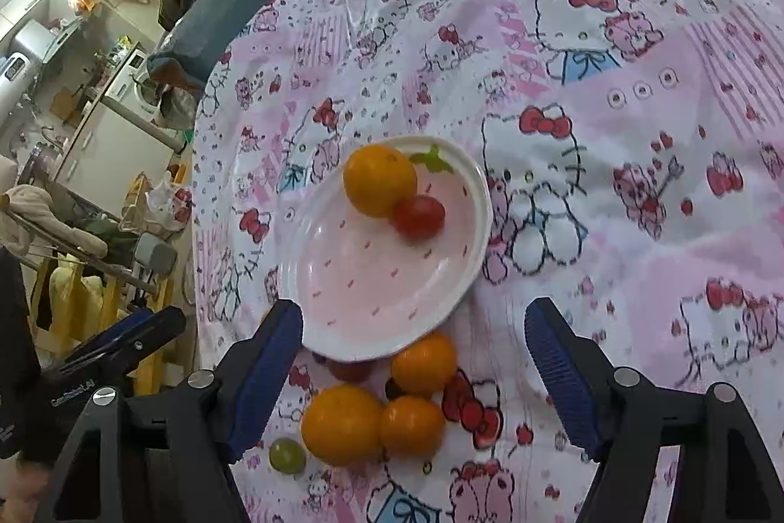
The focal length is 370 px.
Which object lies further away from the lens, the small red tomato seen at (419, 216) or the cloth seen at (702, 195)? The small red tomato.
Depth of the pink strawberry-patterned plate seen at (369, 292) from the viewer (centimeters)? Roughly 29.2 centimeters.
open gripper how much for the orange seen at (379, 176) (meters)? Roughly 0.058 meters.
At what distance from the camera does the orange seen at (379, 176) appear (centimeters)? Roughly 28.7 centimeters.
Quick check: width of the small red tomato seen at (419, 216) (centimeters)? Roughly 3.9 centimeters.
